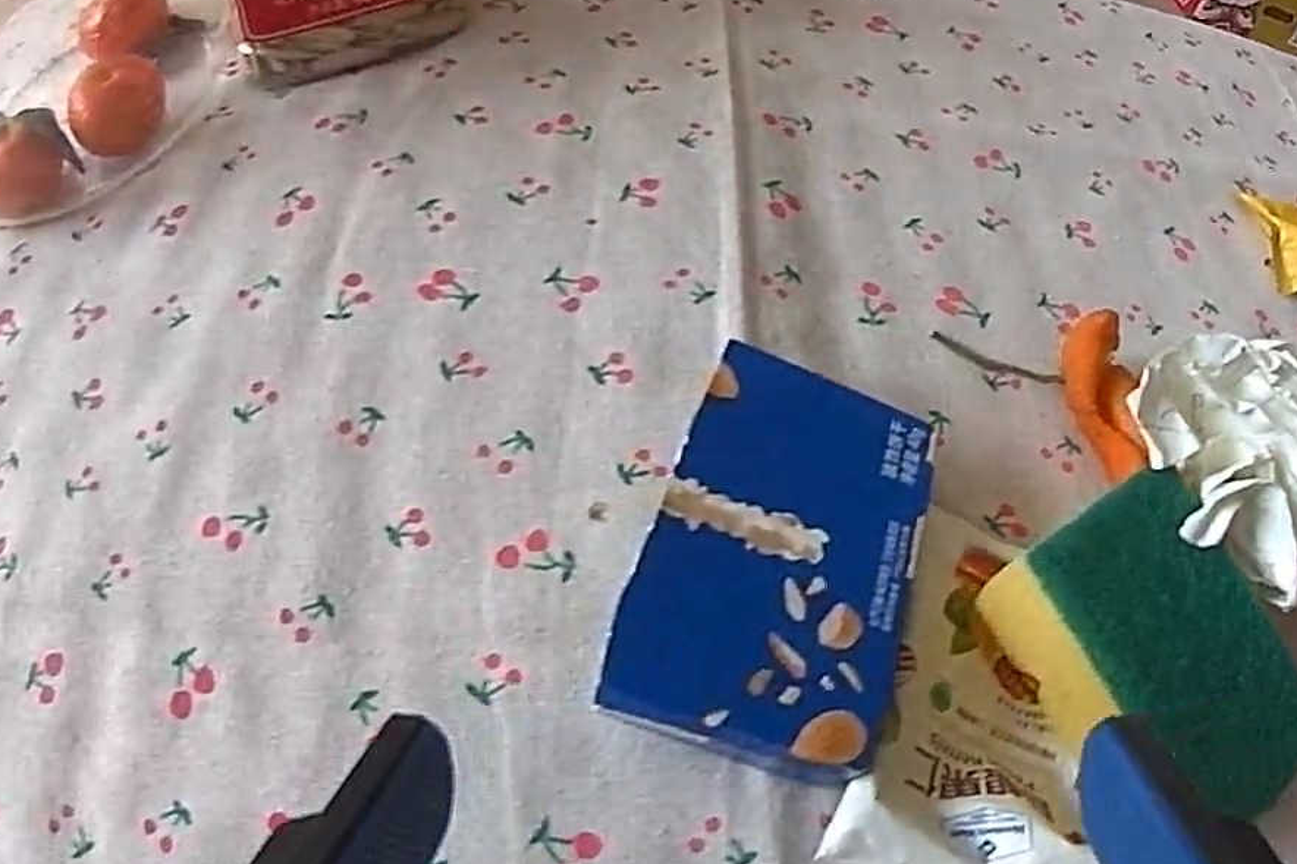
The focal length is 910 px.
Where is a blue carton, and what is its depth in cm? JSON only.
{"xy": [763, 603], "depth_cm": 18.5}
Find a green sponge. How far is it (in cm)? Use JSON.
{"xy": [1121, 616], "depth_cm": 18.5}
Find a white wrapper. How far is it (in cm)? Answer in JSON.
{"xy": [958, 822], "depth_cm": 18.7}
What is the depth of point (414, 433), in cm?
21.9
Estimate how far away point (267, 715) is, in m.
0.18
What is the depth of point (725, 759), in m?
0.19
